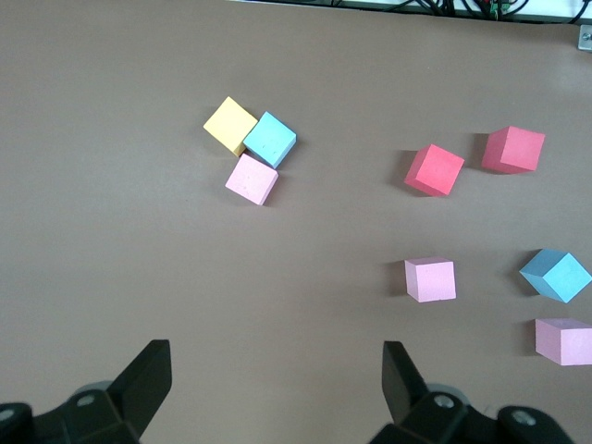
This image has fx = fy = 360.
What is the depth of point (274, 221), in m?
0.63
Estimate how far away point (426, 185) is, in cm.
57.2
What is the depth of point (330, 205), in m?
0.63
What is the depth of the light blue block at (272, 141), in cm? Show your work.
True span: about 6.5 cm
Endpoints: (254, 127), (287, 153)
Apparent span = sqrt((287 - 254)^2 + (153 - 127)^2) = 42 px
Distance = focal length * true span / apparent span = 360 * 6.5 / 42 = 55.7 cm
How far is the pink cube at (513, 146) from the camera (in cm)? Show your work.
True span: about 7.3 cm
Endpoints: (507, 172), (518, 127)
Apparent span = sqrt((518 - 507)^2 + (172 - 127)^2) = 46 px
Distance = focal length * true span / apparent span = 360 * 7.3 / 46 = 57.1 cm
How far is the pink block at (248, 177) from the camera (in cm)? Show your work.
True span: about 6.3 cm
Endpoints: (234, 170), (270, 189)
Apparent span = sqrt((270 - 234)^2 + (189 - 170)^2) = 41 px
Distance = focal length * true span / apparent span = 360 * 6.3 / 41 = 55.3 cm
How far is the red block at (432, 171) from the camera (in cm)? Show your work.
True span: about 7.1 cm
Endpoints: (424, 191), (443, 150)
Apparent span = sqrt((443 - 424)^2 + (191 - 150)^2) = 45 px
Distance = focal length * true span / apparent span = 360 * 7.1 / 45 = 56.8 cm
